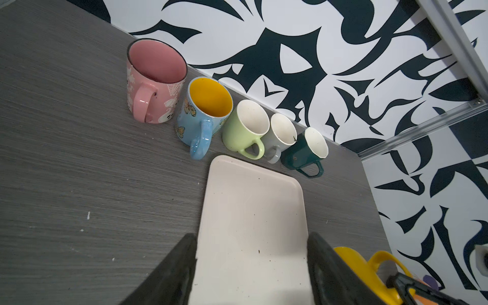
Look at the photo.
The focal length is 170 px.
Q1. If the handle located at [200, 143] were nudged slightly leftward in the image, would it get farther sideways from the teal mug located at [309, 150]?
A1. yes

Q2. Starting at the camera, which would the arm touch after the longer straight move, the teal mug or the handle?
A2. the teal mug

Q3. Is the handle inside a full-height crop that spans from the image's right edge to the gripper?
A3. no

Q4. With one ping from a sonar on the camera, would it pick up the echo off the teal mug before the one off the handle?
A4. no

